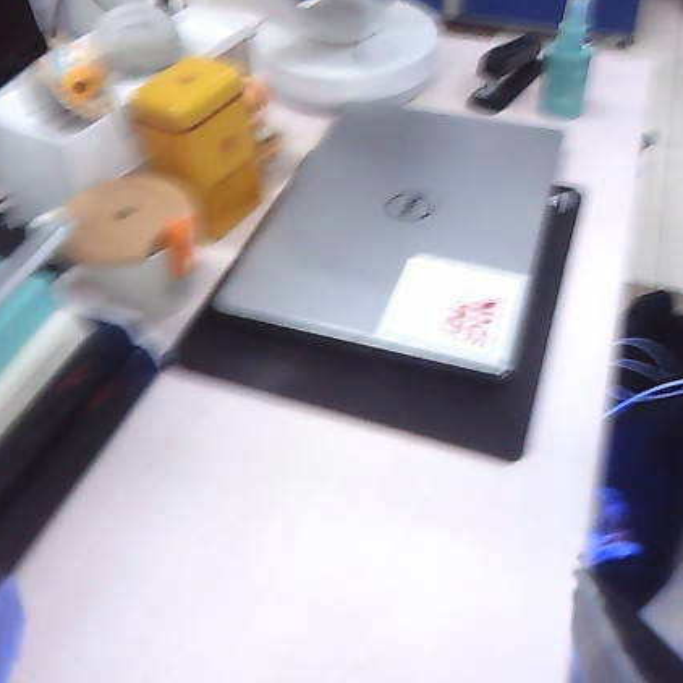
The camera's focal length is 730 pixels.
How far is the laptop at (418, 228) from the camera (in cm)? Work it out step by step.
Real size ≈ 22.8 cm
Endpoints: (280, 196), (536, 256)
Size in the image = √((536 - 280)² + (256 - 196)²) = 263 px
Depth = focal length × real size / size in the image = 730 × 22.8 / 263 = 63.3 cm
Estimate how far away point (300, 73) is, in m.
0.77
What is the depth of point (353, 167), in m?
0.68
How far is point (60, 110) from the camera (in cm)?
56.1
